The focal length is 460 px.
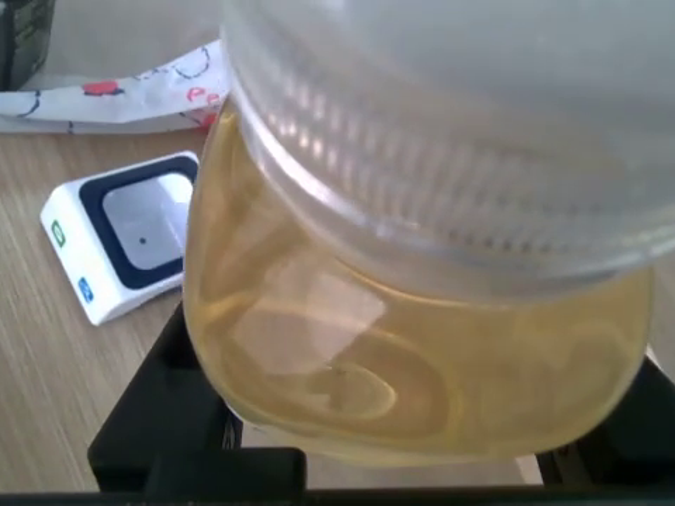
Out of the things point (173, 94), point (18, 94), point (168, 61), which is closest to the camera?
point (18, 94)

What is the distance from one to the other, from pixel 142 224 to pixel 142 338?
94 millimetres

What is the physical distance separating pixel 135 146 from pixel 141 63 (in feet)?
0.29

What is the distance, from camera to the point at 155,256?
1.070 feet

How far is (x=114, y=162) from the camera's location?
0.39 metres

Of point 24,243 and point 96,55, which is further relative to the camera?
point 96,55

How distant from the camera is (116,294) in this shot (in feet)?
1.00

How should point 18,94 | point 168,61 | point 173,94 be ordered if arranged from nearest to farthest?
point 18,94 → point 173,94 → point 168,61

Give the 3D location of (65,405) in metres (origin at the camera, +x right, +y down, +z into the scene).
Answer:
(-0.189, 0.106, 0.313)

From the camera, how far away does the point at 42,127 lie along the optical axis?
1.155 ft

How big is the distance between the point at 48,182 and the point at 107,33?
0.532 feet

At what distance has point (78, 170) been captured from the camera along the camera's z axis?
14.66 inches

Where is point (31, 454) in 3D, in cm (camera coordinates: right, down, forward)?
(-19.9, 13.2, 29.4)

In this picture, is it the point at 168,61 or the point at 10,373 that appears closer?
the point at 10,373

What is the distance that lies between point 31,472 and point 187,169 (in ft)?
0.76

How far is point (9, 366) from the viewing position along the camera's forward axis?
0.991 feet

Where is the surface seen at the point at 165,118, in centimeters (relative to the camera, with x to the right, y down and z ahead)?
(-14.0, -10.9, 37.0)

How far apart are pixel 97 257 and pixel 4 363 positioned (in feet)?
0.30

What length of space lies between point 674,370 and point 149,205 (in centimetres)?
36.4

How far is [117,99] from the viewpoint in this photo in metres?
0.34

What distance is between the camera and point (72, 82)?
39.0cm

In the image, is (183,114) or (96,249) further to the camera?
(183,114)

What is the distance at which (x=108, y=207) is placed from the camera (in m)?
0.32
